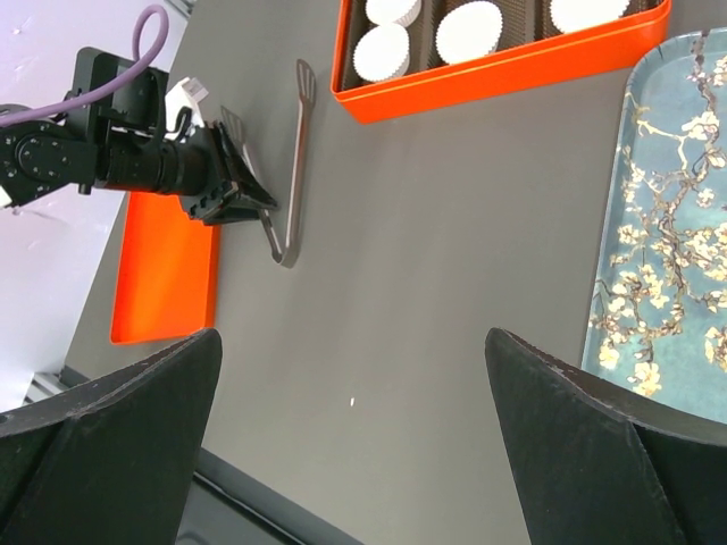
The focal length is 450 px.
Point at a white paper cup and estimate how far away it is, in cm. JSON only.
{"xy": [468, 34], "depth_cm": 45.6}
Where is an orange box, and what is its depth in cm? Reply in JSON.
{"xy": [611, 45], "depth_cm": 38.0}
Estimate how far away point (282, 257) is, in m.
0.548
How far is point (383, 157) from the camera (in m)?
0.511
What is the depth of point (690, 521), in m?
0.061
